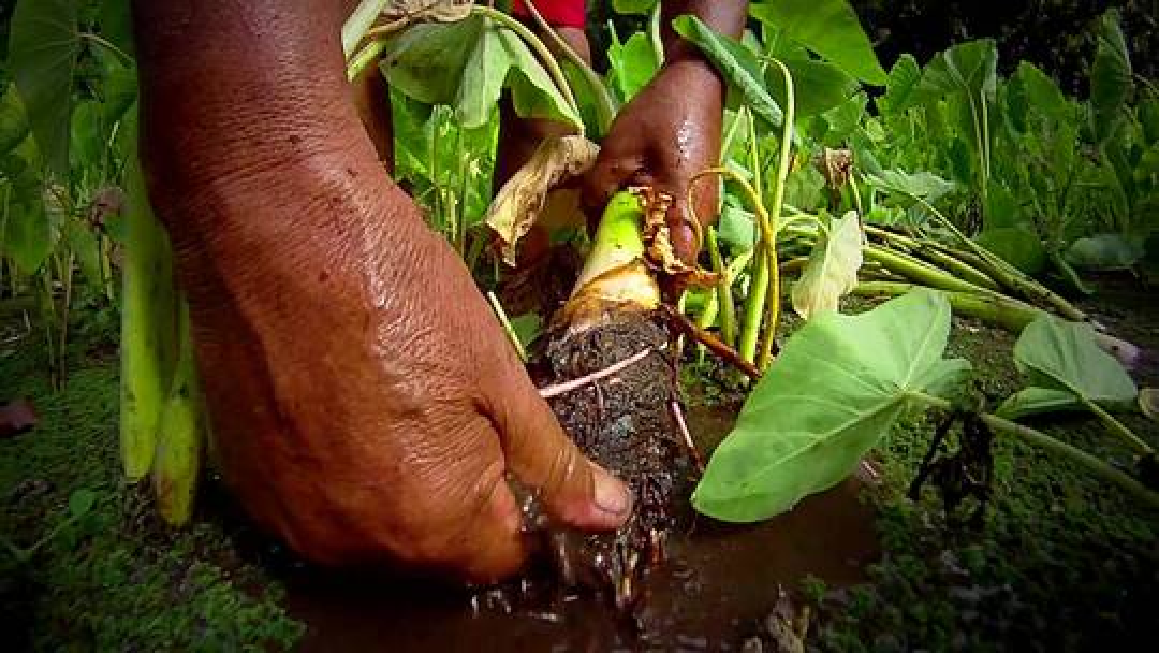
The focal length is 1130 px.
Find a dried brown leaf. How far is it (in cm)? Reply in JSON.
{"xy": [537, 190], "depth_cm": 75.3}
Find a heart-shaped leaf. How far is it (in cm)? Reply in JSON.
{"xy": [829, 404], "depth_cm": 50.1}
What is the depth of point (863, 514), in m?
0.563
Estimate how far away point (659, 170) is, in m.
0.721
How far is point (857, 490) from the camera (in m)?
0.583
